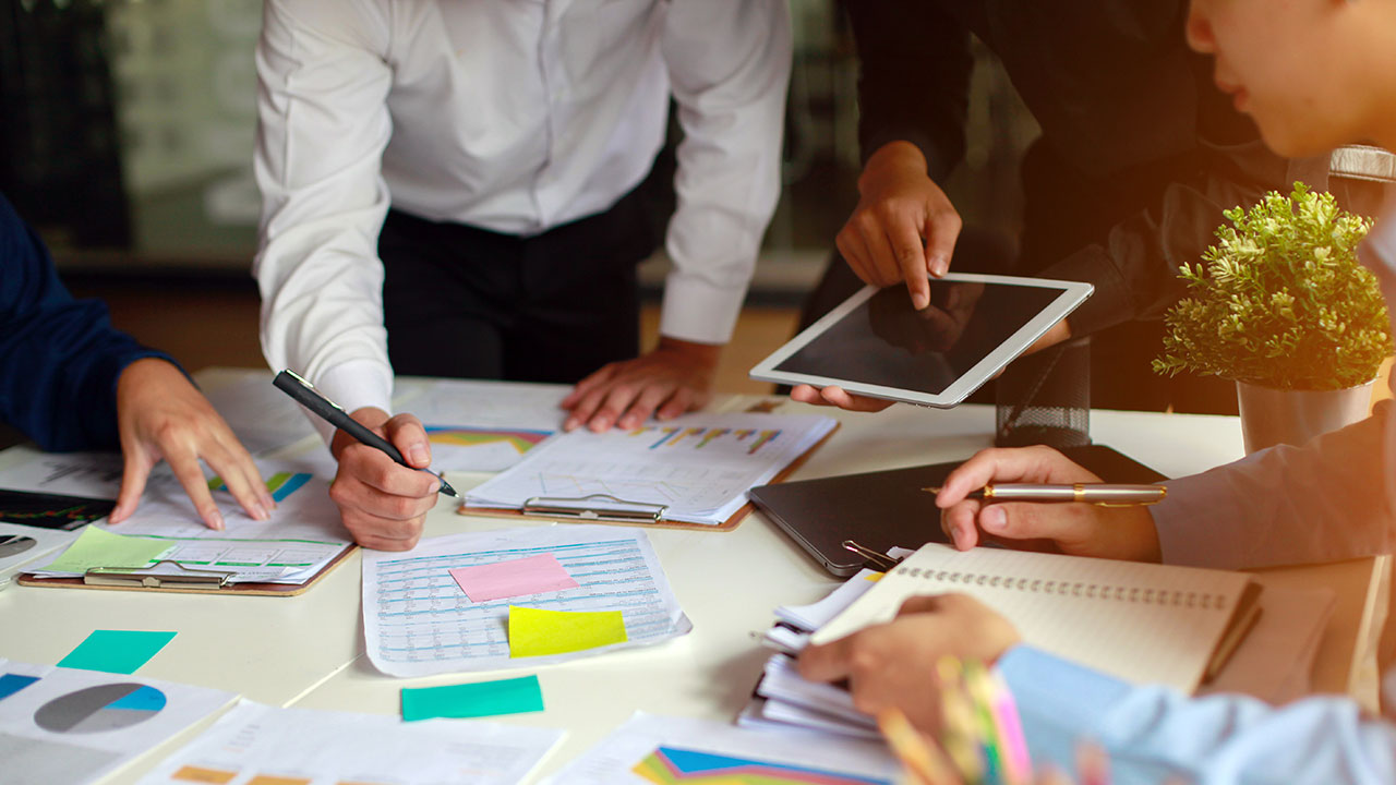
Input: How far does the clipboard at pixel column 634, row 507 extend at its longest? Round it.
Output: 1 ft
Input: From where this photo was taken, how far away is the clipboard at pixel column 634, row 507? Round it.
Output: 4 ft
Input: How long is the dark folder? Round it.
Output: 1 ft
Input: From the image, estimate how long the bar chart printout at pixel column 659, row 467 really is. Round it.
Output: 1 ft
